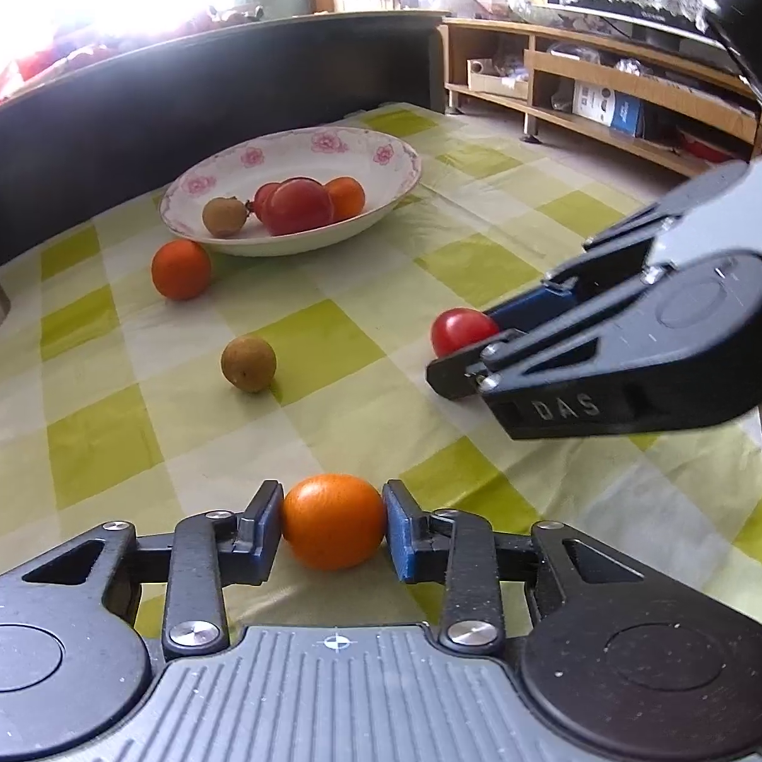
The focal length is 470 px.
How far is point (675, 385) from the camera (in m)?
0.076
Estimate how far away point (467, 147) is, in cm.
37.4
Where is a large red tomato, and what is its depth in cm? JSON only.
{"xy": [458, 327], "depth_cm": 19.3}
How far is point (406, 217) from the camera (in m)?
0.305
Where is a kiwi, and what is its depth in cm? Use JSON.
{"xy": [248, 359], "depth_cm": 20.3}
